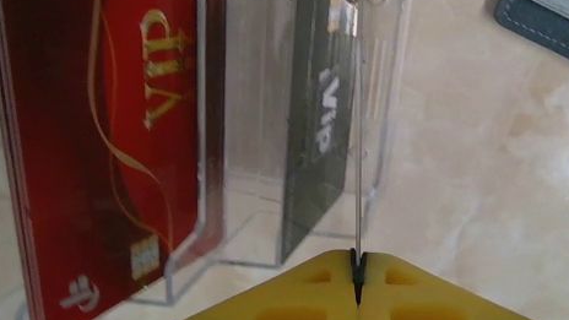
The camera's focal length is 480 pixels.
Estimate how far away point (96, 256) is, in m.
0.117
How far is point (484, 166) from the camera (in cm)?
18.8
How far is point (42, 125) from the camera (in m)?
0.098
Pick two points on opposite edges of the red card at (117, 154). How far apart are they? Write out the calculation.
Actual size ~ 5.4 cm
Endpoints: (8, 155), (221, 154)
Apparent size = sqrt((221 - 8)**2 + (155 - 154)**2) = 213 px
